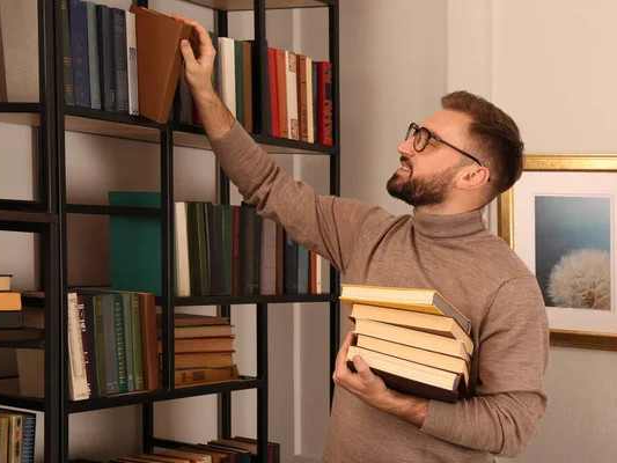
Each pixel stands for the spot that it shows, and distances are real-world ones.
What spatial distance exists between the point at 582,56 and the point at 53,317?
6.53 feet

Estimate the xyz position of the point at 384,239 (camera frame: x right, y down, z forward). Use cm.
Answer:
(19, 2, 228)

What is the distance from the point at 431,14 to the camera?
3.41 meters

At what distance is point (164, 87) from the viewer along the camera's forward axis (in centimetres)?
233

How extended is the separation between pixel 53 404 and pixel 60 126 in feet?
2.13

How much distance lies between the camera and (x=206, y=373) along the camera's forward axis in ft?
8.88

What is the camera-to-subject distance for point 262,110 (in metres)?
2.74

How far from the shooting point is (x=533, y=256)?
326cm

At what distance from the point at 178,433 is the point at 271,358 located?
0.60 meters

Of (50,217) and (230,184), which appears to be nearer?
(50,217)

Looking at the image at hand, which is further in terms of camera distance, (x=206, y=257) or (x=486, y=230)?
(x=206, y=257)

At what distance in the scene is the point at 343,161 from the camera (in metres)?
3.66

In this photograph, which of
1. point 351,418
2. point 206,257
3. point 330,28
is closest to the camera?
point 351,418

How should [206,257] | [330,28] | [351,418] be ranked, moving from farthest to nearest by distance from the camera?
[330,28], [206,257], [351,418]

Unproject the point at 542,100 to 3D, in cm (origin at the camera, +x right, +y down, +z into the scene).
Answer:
(82, -46, 325)

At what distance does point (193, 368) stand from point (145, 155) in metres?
0.77

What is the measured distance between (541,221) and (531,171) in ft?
0.58

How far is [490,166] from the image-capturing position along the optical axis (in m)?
2.20

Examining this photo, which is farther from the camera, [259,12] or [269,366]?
[269,366]

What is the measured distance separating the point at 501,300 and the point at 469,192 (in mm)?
296

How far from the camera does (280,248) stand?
2896mm

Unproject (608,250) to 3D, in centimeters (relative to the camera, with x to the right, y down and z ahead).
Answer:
(101, 6, 313)

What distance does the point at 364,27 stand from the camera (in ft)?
11.8
